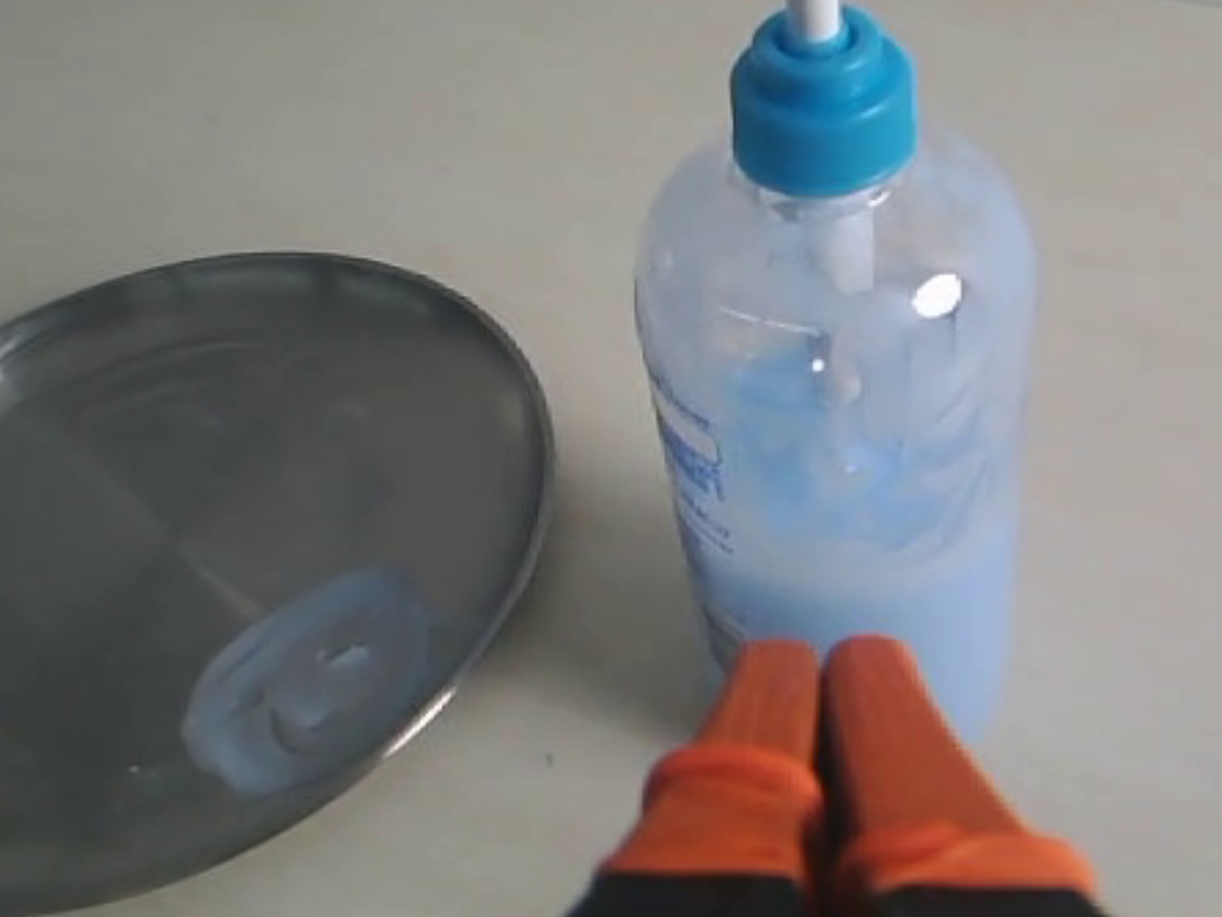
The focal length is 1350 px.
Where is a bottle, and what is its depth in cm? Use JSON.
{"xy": [836, 267], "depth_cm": 25.8}
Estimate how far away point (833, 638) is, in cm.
31.8
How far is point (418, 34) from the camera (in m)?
0.668
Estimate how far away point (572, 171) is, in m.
0.589
